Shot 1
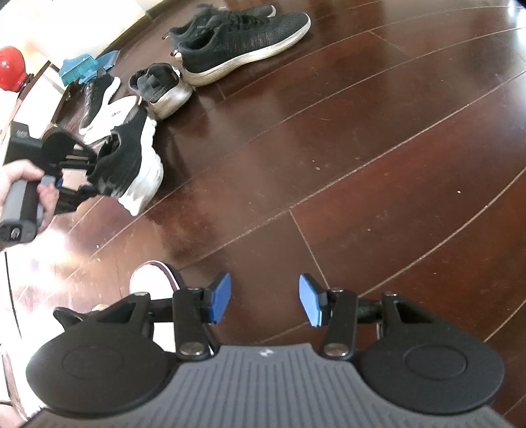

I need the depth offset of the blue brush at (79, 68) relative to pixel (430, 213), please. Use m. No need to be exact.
It's 0.62 meters deeper.
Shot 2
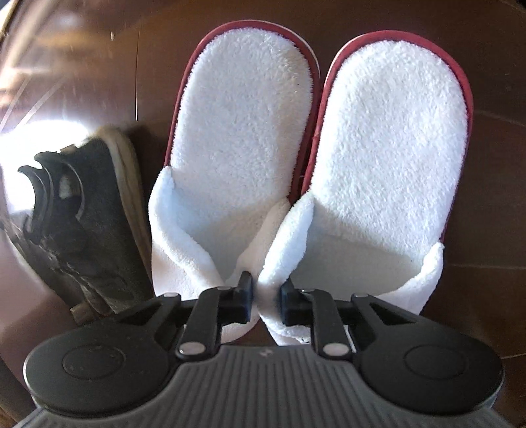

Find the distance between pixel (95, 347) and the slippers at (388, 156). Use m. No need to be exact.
Around 0.15 meters, point to point.
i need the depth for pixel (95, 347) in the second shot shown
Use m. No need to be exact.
0.05 meters, roughly.
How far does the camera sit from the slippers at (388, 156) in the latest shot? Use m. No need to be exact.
0.12 meters, roughly.
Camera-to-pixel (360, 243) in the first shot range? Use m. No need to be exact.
It's about 0.24 meters away.
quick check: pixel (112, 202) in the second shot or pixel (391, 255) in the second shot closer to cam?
Pixel (391, 255) in the second shot is in front.
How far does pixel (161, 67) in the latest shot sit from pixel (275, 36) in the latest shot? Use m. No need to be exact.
Estimated: 0.12 meters.
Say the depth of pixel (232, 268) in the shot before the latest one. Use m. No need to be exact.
Depth: 0.29 meters.
